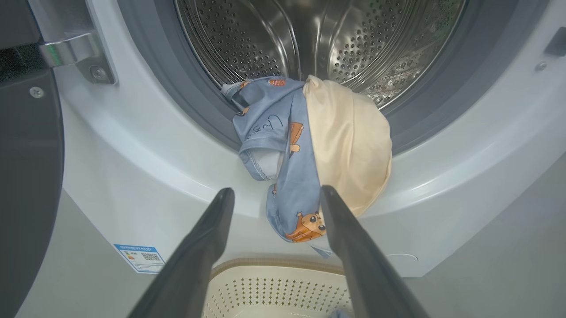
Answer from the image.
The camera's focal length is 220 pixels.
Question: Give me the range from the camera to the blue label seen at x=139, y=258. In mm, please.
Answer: Maybe 357 mm.

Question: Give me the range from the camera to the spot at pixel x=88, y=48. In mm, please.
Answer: Maybe 154 mm.

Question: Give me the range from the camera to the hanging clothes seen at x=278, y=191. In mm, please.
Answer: Maybe 233 mm.

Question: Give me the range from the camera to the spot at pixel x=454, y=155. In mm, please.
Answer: Maybe 253 mm.

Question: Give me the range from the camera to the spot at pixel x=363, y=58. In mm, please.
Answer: Maybe 469 mm.

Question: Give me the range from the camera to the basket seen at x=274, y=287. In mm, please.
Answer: Maybe 367 mm.

